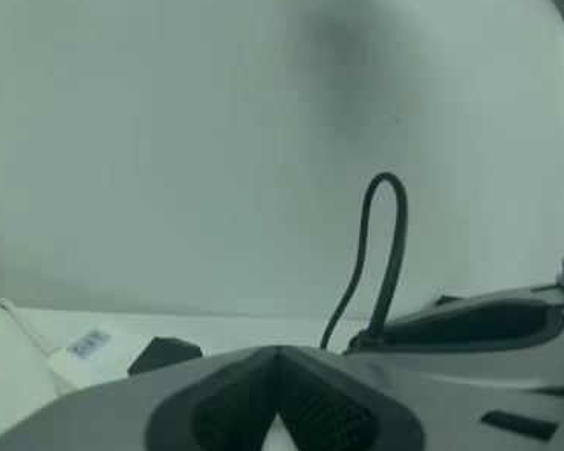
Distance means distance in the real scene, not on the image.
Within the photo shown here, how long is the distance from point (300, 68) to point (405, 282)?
0.869ft

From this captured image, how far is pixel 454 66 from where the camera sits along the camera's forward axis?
21.8 centimetres

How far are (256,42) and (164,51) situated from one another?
8.5 cm

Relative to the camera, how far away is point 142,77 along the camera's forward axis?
171 mm

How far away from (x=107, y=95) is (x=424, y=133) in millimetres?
326

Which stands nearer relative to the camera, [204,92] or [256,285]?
[204,92]

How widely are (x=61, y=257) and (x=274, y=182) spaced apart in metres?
0.242

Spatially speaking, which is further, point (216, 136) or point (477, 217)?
point (477, 217)

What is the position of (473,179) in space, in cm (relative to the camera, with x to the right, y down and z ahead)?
(25.2, -6.2, 25.4)

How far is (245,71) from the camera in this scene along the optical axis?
18.6 cm

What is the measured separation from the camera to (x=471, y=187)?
256 millimetres

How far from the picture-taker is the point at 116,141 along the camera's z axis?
179 millimetres

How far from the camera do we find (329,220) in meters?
0.229

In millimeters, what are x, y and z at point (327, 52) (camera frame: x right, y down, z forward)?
(45, -168, 194)

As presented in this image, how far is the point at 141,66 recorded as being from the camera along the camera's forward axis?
0.169m

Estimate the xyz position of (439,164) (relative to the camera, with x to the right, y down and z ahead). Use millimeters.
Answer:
(185, -73, 239)

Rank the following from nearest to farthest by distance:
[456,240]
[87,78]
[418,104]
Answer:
[87,78] < [418,104] < [456,240]

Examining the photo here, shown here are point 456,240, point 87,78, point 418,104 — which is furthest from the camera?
point 456,240

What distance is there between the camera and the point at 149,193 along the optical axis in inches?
7.64

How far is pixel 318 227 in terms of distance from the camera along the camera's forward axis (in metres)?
0.228

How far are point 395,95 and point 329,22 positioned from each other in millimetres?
101

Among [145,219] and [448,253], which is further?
[448,253]

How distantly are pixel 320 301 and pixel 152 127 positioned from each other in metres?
0.244
